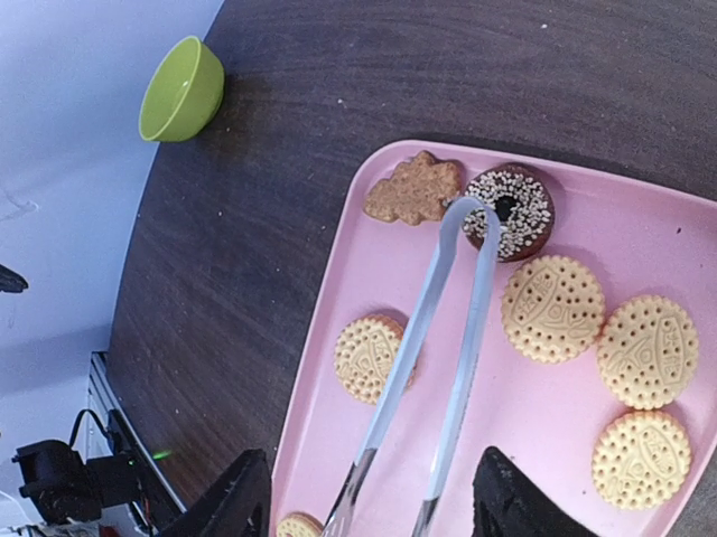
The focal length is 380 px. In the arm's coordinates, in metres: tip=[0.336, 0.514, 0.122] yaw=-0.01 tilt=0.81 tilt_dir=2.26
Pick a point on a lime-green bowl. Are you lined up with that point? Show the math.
Lime-green bowl: pixel (175, 114)
Where the gripper would land if it went straight down: (483, 404)
Error right in the image ≈ -0.223 m
Error up in the image ≈ 0.220 m
Image right, in the arm's axes = (cos(yaw), sin(yaw)) = (cos(-0.01), sin(-0.01)) = (1.000, -0.010)
Image up, in the arm's axes = (-sin(yaw), cos(yaw)) = (0.010, 1.000)
Move = error right · image right + error up · image up = -0.223 · (1.000, -0.010) + 0.220 · (0.010, 1.000) = (-0.221, 0.222) m
Goal = tip + move = (0.336, 0.514) + (-0.221, 0.222) = (0.115, 0.736) m
Length of the move = √((-0.221)² + 0.222²) = 0.313 m
Lined up (within 0.02 m)? 0.313 ≥ 0.02, so no
